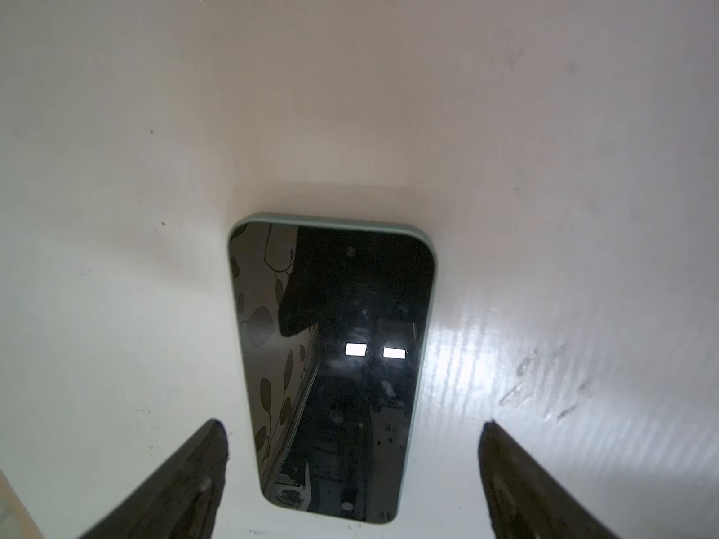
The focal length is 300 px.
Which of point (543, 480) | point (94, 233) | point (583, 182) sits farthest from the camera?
point (94, 233)

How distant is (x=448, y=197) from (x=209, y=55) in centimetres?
8.5

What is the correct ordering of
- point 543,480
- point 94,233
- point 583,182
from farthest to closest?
point 94,233 > point 583,182 > point 543,480

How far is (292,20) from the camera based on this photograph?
85mm

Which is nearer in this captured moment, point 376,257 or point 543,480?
point 543,480

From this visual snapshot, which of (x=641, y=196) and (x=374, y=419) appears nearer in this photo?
(x=641, y=196)

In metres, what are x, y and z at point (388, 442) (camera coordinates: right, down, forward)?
(0.013, 0.072, 0.135)

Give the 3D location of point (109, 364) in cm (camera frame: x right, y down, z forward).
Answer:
(-12.0, 4.3, 14.1)

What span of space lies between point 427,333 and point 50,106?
0.496 feet

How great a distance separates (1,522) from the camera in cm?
21.6

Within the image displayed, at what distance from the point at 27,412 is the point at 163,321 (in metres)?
0.114

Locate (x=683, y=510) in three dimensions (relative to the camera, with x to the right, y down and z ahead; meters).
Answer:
(0.149, 0.104, 0.143)

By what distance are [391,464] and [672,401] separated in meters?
0.116

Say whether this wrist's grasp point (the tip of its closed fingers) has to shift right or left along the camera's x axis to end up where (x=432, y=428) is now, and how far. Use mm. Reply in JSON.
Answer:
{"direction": "right", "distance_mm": 35}

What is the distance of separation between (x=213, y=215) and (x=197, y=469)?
75 millimetres

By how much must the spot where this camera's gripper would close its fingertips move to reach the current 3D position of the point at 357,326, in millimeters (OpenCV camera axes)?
(1, -30, 18)

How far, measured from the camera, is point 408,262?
0.101 meters

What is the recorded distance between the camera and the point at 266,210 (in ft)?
0.350

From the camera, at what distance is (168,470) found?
71 mm

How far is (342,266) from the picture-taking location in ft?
0.344

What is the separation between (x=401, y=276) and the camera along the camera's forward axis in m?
0.104

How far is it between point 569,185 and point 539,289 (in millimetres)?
34

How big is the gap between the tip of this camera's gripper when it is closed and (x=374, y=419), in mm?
38

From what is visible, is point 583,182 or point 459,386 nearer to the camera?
point 583,182

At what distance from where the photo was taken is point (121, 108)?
0.321 ft

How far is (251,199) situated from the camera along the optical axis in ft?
0.347

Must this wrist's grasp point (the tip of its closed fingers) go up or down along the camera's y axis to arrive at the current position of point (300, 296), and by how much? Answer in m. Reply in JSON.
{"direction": "up", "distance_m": 0.041}
